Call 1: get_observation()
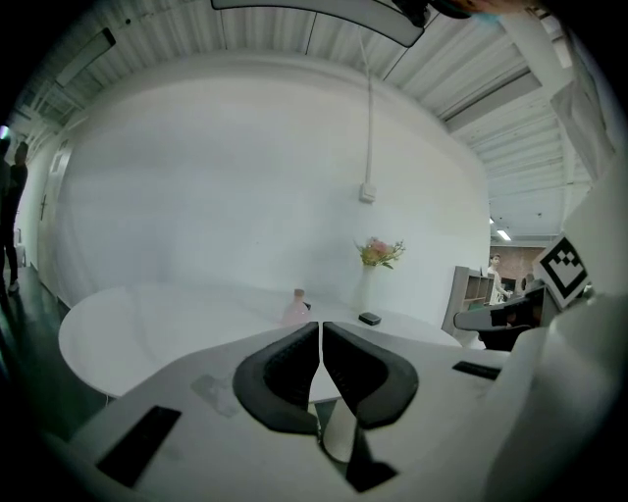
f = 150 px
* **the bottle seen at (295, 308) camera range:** 0.398 m
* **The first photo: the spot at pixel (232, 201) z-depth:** 0.615 m
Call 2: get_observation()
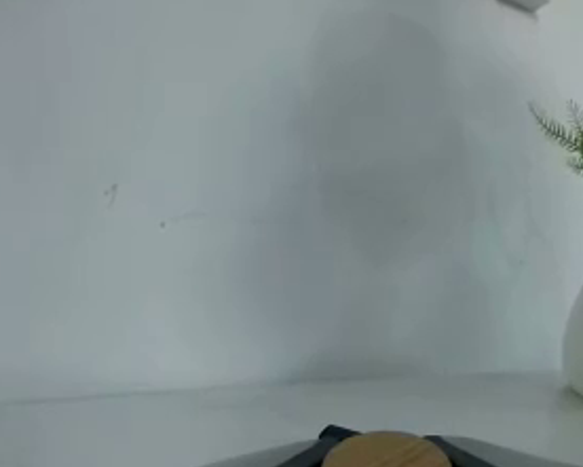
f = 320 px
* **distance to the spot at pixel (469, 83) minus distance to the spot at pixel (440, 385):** 0.081 m
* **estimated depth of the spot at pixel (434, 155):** 0.348 m
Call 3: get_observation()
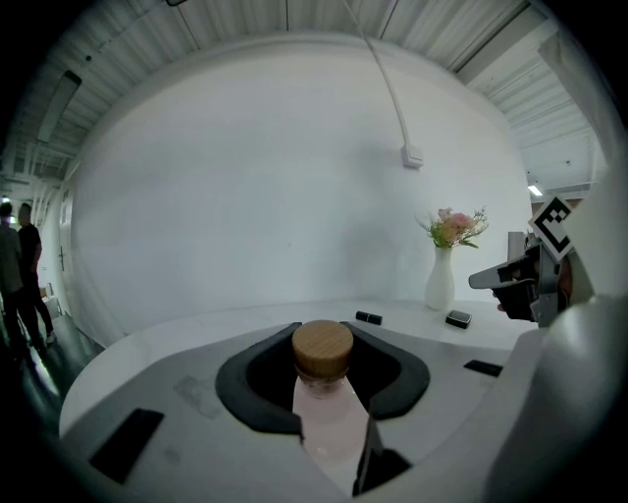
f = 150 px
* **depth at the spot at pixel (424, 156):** 0.511 m
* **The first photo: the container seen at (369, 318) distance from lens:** 0.472 m
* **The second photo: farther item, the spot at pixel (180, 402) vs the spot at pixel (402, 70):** the spot at pixel (402, 70)
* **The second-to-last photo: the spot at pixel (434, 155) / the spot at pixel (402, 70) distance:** 0.109 m
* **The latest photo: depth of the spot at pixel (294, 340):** 0.081 m
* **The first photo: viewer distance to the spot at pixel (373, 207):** 0.770 m
